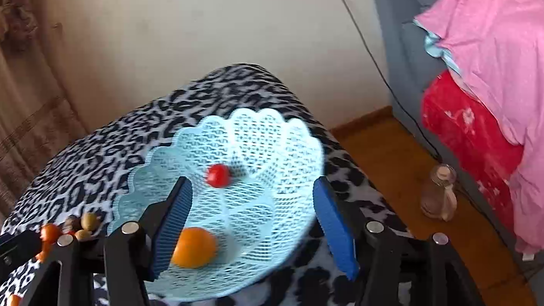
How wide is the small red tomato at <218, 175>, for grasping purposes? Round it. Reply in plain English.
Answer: The small red tomato at <218, 175>: about 1 inch.
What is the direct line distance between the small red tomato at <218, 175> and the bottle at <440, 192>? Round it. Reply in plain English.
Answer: approx 33 inches
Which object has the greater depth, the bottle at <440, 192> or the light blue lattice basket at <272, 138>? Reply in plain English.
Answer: The bottle, by depth.
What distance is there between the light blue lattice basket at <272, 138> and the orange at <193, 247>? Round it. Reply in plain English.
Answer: About 5 inches.
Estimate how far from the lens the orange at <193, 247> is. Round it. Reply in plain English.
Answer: About 7 inches.
